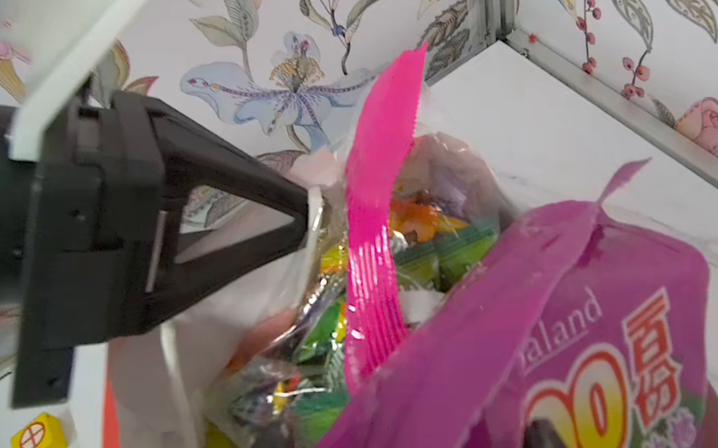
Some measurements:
From where this photo was taken, how far away is pixel 439,61 (mm)?

I'd estimate 662 mm.

What's the camera depth reading for pixel 627,41 (mm)?

It's about 507 mm away.

Which is the more distant of pixel 280,311 and pixel 556,118?

It's pixel 556,118.

Determine the distance from pixel 290,290 to pixel 317,234. Measure in mm.

Around 23 mm, point to point.

Depth to pixel 585,362, please. Measure in mm.

Approximately 125 mm.

i need the depth for pixel 290,290
Measure in mm.

I'd estimate 216 mm.

